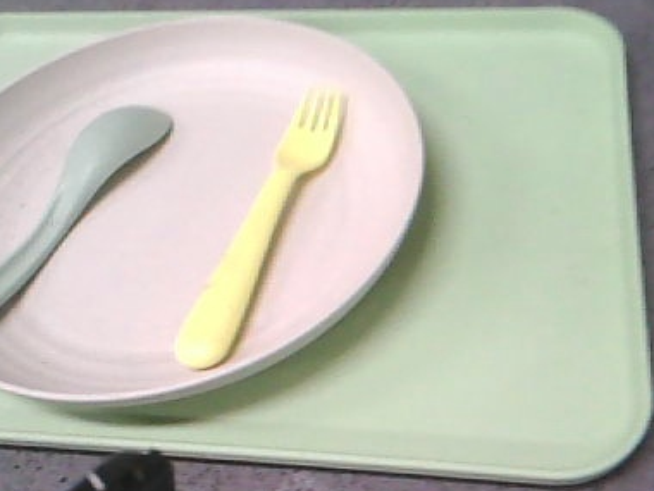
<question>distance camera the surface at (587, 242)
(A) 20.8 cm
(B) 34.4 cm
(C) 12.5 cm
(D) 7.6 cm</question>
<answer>B</answer>
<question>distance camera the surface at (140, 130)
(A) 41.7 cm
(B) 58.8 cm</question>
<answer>A</answer>
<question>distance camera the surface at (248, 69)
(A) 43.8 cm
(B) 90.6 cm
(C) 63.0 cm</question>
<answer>A</answer>
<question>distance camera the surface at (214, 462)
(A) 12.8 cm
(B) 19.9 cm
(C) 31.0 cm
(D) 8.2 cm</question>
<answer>C</answer>
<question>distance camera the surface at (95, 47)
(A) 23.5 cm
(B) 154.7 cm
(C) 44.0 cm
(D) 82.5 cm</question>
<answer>C</answer>
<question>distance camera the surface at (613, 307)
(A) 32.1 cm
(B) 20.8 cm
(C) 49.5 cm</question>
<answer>A</answer>
